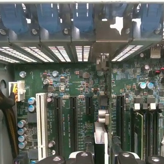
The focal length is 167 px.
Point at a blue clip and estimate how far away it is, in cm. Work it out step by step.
Location: (48, 17)
Edge pixels: (38, 20), (58, 16)
Size in pixels = sqrt((58 - 38)**2 + (20 - 16)**2) = 20 px
Real size ~ 1.2 cm
Distance = focal length * real size / size in pixels = 167 * 1.2 / 20 = 10.0 cm
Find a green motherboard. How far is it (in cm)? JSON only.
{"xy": [76, 87], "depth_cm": 21.9}
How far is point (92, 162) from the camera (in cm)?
10.1
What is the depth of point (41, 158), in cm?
20.7
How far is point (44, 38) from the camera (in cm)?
10.9
